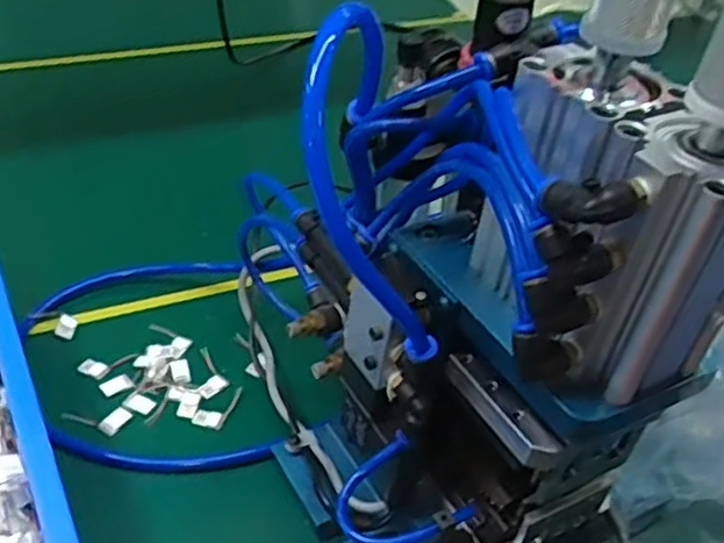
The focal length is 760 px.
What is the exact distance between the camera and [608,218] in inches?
10.15

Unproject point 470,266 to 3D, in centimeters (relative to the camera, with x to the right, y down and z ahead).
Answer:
(5.2, -0.1, 37.5)

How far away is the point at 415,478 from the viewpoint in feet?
1.397

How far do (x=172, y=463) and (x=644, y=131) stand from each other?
334 millimetres

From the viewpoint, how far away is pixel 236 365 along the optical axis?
53.5cm

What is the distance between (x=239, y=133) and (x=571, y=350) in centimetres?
69.0

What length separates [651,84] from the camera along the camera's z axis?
315mm

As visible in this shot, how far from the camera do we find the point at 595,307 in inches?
11.53

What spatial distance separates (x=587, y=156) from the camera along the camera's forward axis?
0.970 feet

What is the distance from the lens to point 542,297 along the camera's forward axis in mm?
288

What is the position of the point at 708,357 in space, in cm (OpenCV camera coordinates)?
(14.9, 3.8, 32.9)

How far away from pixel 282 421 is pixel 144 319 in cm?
15.2

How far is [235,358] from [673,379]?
0.310m

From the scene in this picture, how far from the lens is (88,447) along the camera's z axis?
18.56 inches

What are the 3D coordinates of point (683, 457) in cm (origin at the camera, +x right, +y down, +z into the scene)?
(21.5, 12.6, 50.3)

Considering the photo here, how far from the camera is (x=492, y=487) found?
0.404 meters
